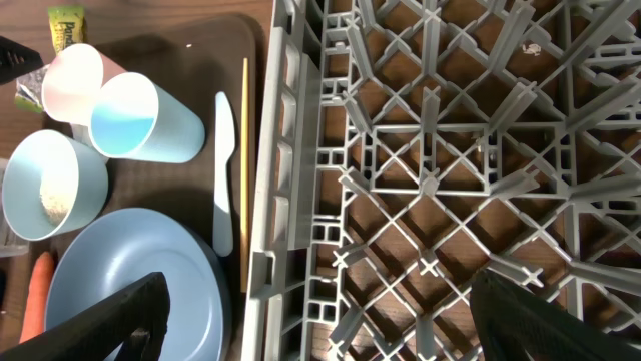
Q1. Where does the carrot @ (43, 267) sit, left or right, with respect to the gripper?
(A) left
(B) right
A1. A

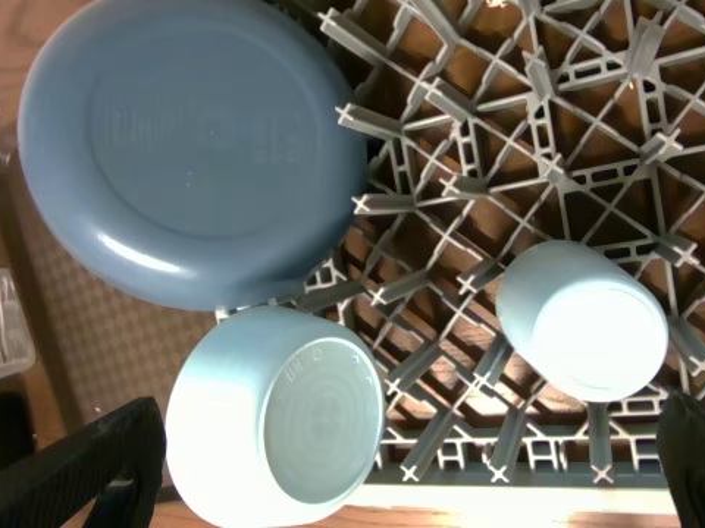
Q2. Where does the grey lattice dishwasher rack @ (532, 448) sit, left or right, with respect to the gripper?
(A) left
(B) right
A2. B

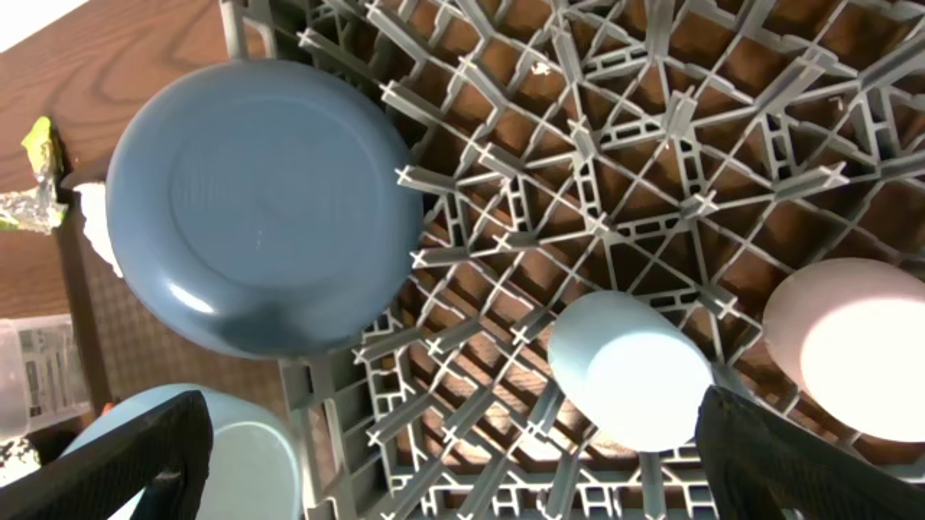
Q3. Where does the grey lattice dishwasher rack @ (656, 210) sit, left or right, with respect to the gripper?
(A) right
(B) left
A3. A

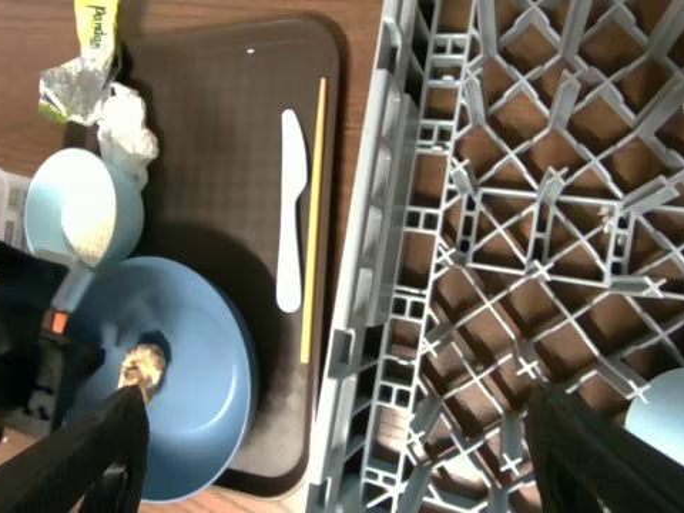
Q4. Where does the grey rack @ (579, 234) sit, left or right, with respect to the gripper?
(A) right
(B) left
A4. A

